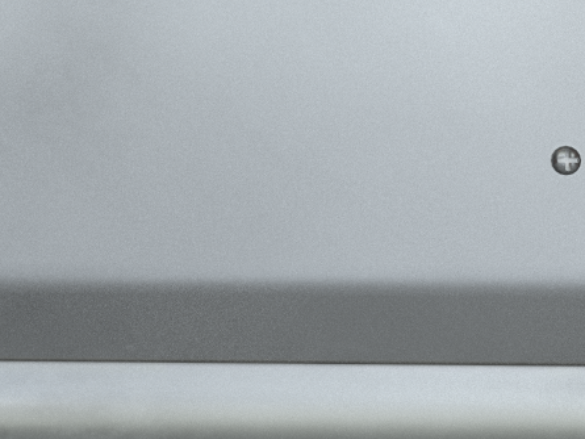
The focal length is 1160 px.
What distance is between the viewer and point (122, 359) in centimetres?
34

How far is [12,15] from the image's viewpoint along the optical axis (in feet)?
1.10

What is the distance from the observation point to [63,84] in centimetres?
34

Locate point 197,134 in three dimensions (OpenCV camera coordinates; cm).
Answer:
(-3, -2, 34)

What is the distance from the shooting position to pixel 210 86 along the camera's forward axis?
13.3 inches

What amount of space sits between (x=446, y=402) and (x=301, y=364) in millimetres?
43

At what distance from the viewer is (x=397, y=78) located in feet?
1.11

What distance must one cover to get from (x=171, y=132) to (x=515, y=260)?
4.2 inches

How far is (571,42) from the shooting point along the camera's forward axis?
1.11 feet

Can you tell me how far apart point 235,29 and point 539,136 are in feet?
0.31

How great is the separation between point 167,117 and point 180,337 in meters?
0.06

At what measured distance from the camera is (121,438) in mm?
340

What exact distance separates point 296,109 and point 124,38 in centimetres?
5

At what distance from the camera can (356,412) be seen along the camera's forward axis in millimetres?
345

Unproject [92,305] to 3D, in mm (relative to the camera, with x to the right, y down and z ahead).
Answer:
(-58, 25, 339)

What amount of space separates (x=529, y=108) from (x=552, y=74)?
1cm

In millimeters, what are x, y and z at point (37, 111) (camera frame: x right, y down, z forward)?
(-75, -32, 335)

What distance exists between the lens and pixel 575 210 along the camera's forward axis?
34cm
